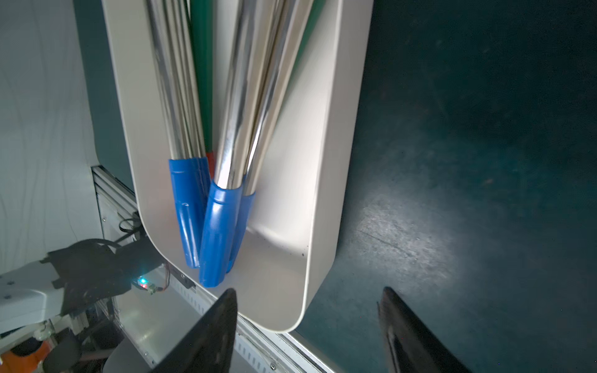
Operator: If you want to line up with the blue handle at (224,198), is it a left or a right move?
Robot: Looks like left.
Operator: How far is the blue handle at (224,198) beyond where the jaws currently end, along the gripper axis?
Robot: Approximately 0.096 m.
